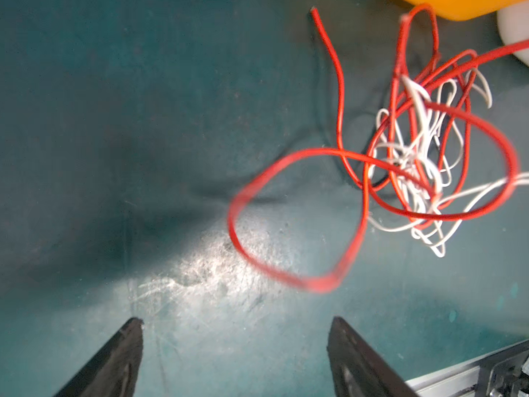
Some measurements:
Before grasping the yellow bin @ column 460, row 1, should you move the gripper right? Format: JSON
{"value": true}
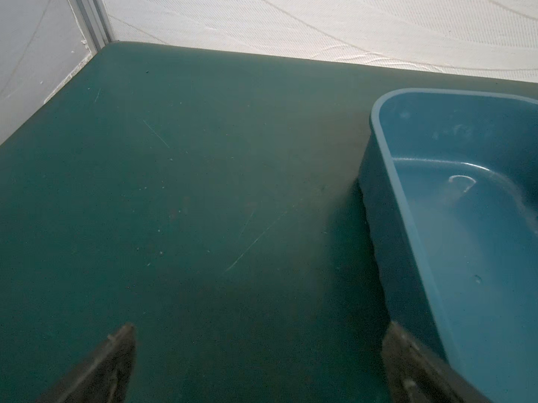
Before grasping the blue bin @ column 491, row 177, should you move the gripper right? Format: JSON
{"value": true}
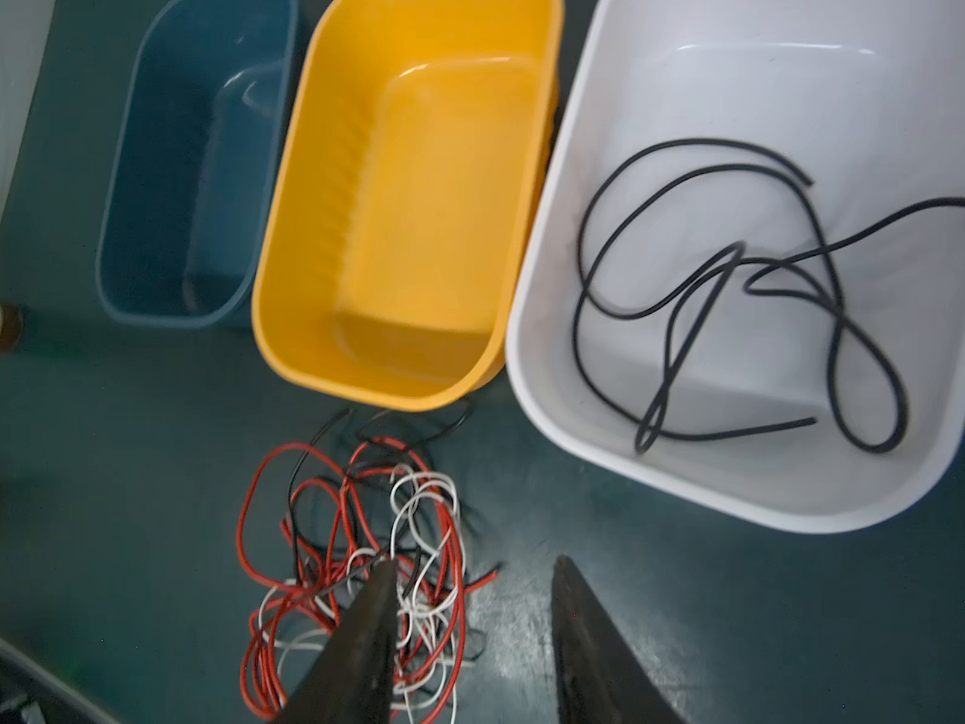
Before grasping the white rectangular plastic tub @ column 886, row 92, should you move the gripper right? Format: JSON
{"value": true}
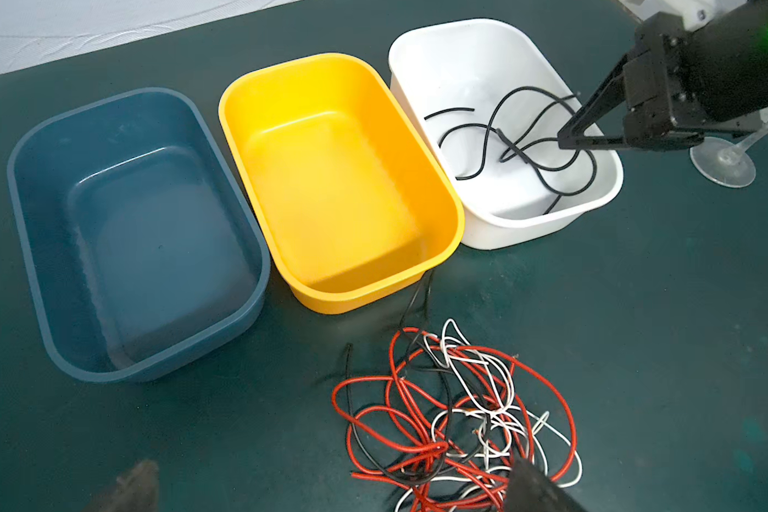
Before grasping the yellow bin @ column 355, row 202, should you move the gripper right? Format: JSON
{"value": true}
